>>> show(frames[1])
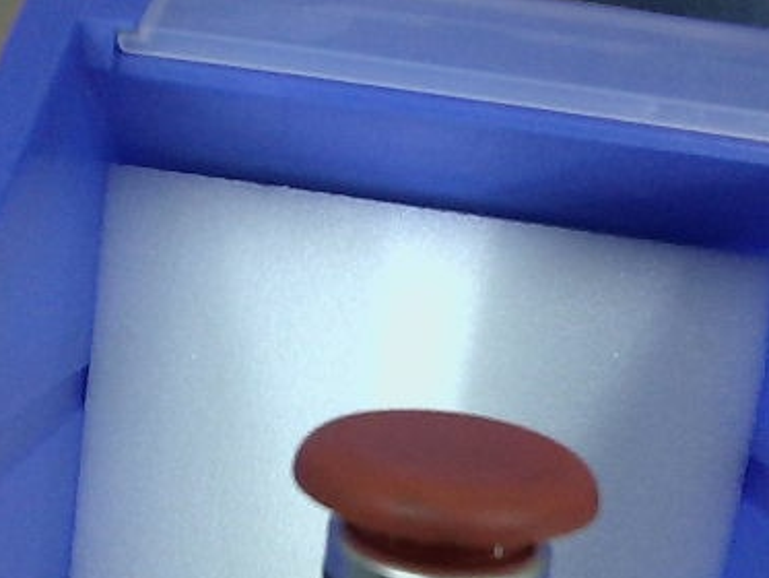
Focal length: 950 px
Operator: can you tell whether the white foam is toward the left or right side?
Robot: left
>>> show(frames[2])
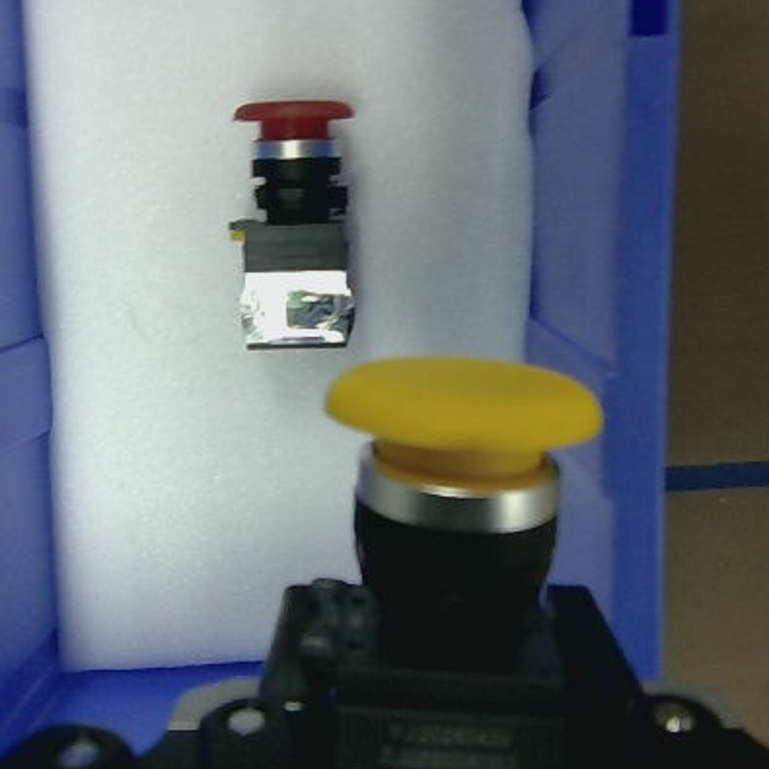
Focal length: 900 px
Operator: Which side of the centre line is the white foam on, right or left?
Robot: left
